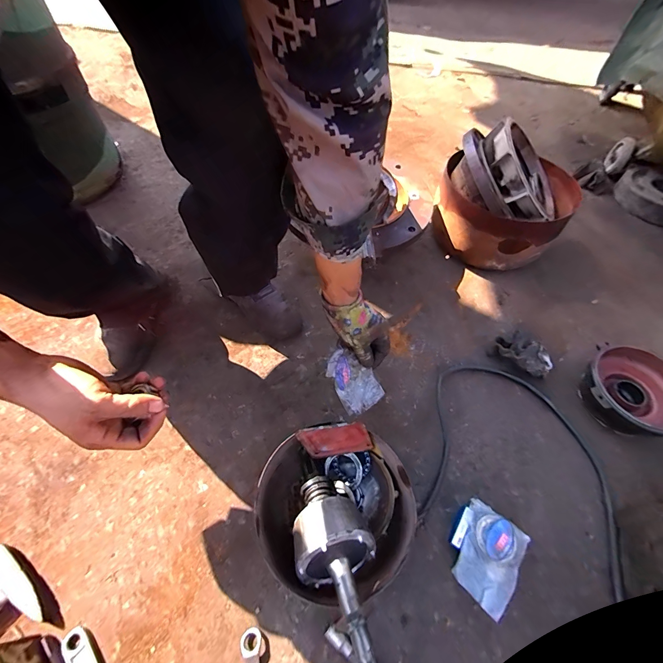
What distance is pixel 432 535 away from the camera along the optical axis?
0.507m

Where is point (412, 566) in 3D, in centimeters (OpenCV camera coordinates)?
(12.0, 35.1, 48.7)

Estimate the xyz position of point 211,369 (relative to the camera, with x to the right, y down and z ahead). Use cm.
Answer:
(-24.6, 7.8, 66.7)

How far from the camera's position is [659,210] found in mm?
976

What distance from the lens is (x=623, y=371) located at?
649 millimetres

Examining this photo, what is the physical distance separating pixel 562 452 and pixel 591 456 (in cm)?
4.8

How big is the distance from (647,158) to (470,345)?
1.034 meters

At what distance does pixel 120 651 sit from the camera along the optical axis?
430mm

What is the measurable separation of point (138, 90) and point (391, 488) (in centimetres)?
170.7

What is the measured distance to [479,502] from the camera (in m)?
0.518

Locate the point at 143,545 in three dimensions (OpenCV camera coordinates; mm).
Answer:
(-284, 324, 494)

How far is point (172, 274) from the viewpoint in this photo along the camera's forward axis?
0.796 meters

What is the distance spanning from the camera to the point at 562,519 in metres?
0.533

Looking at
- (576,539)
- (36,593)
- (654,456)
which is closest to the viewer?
(36,593)

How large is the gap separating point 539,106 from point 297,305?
153.1 cm

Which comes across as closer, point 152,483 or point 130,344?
point 152,483

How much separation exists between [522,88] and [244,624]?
2113 mm

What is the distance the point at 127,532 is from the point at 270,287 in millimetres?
498

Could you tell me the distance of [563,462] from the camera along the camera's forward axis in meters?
0.587

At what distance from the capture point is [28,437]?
57.2cm

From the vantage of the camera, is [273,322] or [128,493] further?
[273,322]

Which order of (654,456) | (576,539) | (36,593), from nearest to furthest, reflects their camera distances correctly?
(36,593) → (576,539) → (654,456)
